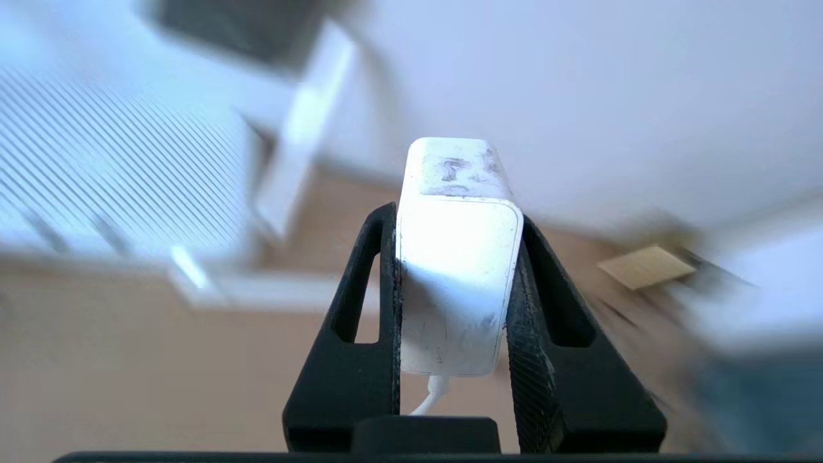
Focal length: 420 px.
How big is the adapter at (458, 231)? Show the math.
True size ≈ 7.0 cm
Edge pixels: (448, 376), (466, 139)
Size in the image = √((466 − 448)² + (376 − 139)²) = 238 px
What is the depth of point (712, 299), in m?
0.740
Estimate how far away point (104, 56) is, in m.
0.288
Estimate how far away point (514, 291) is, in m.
0.102
